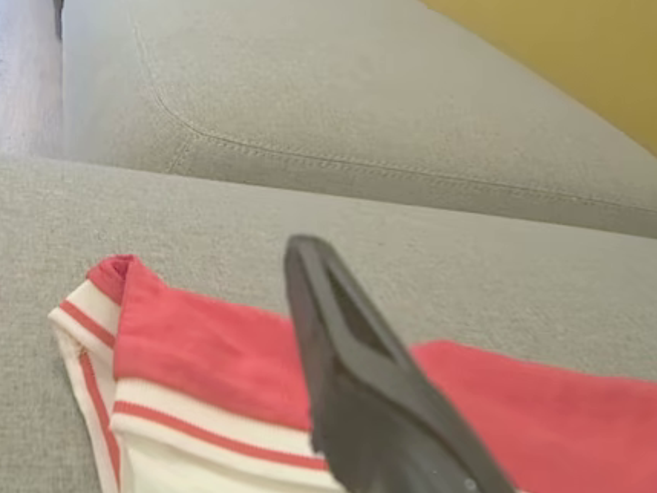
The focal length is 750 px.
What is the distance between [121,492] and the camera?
0.19 metres

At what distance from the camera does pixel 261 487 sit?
19.4 centimetres

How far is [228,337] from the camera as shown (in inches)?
8.77

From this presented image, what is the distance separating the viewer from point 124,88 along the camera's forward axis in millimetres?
664

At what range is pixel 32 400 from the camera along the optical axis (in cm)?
21.1

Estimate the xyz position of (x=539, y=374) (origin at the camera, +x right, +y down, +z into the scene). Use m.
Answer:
(0.066, 0.041, 0.271)

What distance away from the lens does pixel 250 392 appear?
210 mm

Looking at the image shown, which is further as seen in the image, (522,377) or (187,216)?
(187,216)

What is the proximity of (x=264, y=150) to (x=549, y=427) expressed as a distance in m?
0.37

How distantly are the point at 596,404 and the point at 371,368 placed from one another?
203mm

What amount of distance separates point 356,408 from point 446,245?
33.6cm

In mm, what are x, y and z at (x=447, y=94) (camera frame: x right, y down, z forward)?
(106, -141, 733)

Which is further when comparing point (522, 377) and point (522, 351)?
point (522, 351)

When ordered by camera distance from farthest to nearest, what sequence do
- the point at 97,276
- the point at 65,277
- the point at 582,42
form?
the point at 582,42
the point at 65,277
the point at 97,276

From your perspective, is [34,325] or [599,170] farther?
[599,170]

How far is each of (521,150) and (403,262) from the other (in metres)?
0.37

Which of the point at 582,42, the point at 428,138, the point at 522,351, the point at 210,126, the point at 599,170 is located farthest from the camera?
the point at 582,42

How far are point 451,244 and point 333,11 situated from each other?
0.56 metres

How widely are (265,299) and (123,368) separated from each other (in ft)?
0.35

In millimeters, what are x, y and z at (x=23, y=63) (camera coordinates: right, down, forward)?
(-618, -378, 1439)

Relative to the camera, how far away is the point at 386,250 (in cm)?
38.0

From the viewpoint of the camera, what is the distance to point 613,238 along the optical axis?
0.52 meters

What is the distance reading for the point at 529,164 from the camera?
69.1 centimetres
